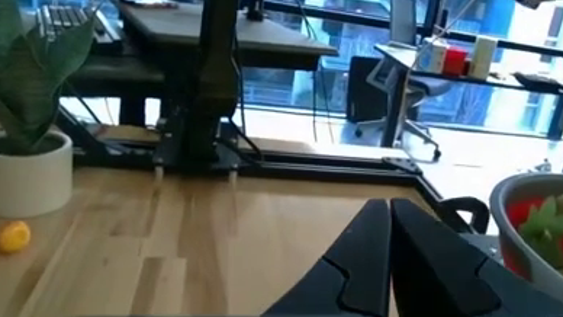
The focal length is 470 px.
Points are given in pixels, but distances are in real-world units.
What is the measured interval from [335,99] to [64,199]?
3.254 metres

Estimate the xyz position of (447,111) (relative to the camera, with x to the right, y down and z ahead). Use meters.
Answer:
(1.395, -0.393, 3.780)

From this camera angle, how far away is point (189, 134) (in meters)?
0.735

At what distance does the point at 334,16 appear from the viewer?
11.704ft

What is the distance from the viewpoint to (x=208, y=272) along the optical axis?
0.527 metres

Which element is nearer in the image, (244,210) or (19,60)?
(19,60)

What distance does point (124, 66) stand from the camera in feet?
3.402

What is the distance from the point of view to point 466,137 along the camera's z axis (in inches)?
149.19

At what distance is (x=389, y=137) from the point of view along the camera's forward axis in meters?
2.955

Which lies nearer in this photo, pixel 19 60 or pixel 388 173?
pixel 19 60

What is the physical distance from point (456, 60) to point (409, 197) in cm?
190.1

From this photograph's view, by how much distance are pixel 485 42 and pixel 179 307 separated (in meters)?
2.431

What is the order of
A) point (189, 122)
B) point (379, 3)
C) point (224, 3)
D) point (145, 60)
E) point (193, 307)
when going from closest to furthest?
1. point (193, 307)
2. point (224, 3)
3. point (189, 122)
4. point (145, 60)
5. point (379, 3)

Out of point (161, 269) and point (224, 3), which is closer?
point (161, 269)

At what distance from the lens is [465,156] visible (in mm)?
3500

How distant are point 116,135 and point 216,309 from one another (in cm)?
44.7

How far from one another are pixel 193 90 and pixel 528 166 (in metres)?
3.430

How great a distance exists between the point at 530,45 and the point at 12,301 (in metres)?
4.096

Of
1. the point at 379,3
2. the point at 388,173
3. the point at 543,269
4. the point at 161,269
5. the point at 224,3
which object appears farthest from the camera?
the point at 379,3

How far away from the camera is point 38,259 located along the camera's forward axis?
1.711 ft

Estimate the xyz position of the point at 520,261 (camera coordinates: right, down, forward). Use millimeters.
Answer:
(111, 48, 207)

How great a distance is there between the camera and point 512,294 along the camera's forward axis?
0.060 m

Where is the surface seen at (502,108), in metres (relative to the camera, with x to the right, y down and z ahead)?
(1.904, -0.427, 3.807)
